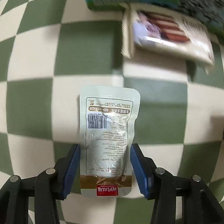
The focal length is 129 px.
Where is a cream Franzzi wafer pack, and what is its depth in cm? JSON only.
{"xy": [168, 36], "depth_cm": 9.9}
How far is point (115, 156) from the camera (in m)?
0.118
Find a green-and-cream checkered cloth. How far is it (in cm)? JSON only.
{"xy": [30, 104], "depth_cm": 13.9}
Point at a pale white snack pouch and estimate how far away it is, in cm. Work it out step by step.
Location: (107, 137)
Edge pixels: (80, 141), (132, 141)
Size in the image = 132 − 80 = 52 px
Actual size ≈ 5.0 cm
Depth = focal length × actual size ÷ size in the image = 129 × 5.0 ÷ 52 = 12.4 cm
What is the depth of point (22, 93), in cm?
13.9
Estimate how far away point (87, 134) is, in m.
0.120
